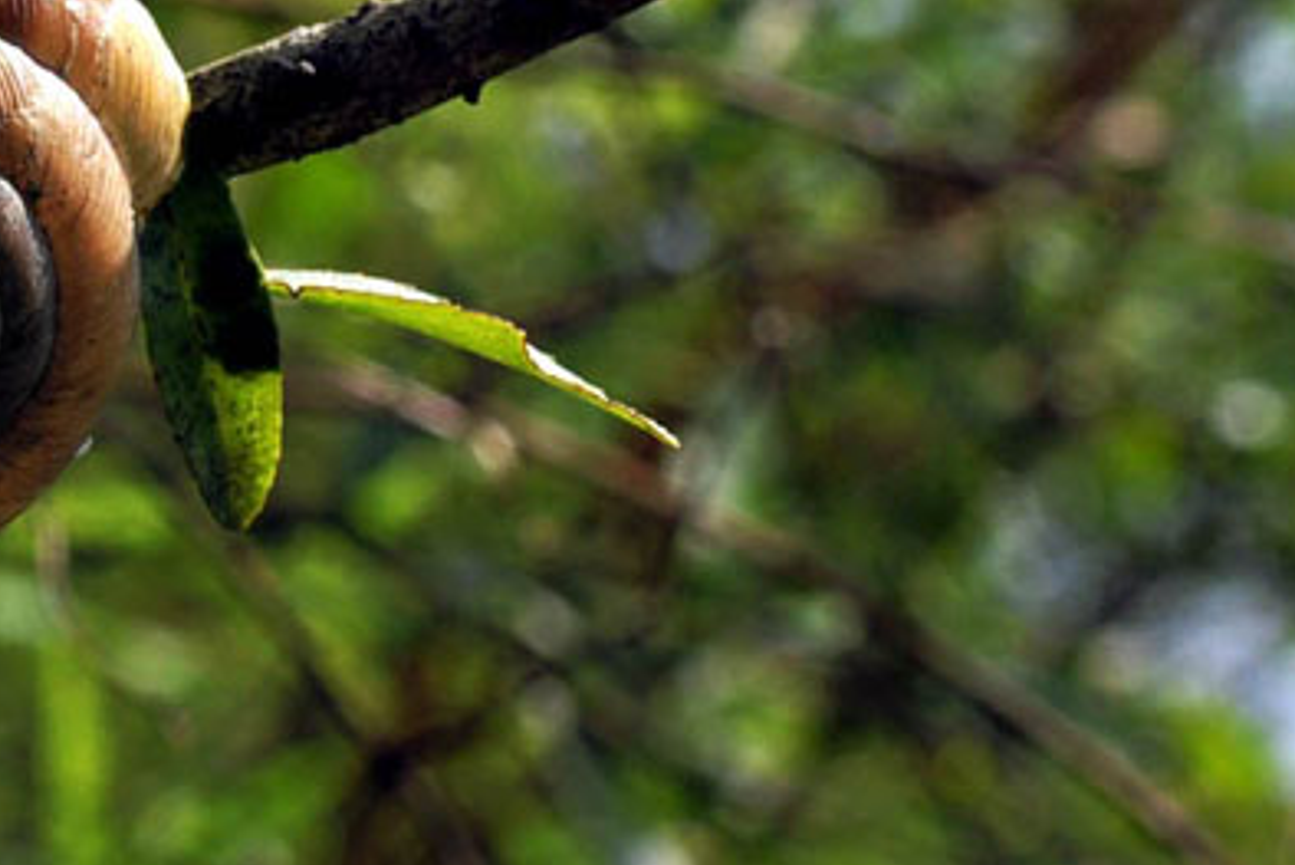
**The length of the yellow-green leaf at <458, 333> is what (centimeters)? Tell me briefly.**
Around 1.6 cm, longest side.

